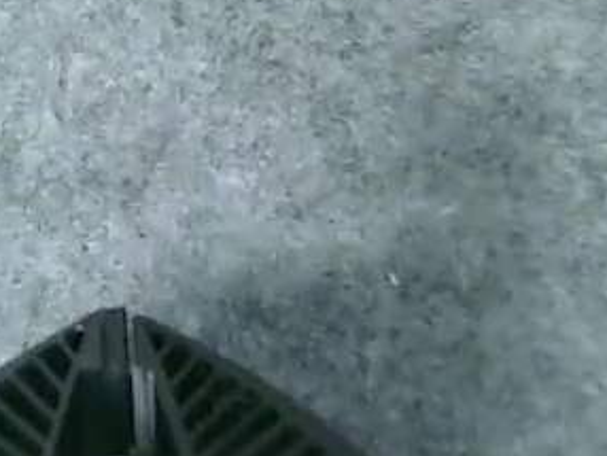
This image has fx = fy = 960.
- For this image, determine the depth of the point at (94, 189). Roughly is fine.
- 180 mm
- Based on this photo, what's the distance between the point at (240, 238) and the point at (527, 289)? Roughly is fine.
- 52 mm
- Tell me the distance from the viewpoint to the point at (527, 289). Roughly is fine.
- 180 mm
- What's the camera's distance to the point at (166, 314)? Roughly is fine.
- 173 mm
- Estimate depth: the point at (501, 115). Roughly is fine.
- 192 mm
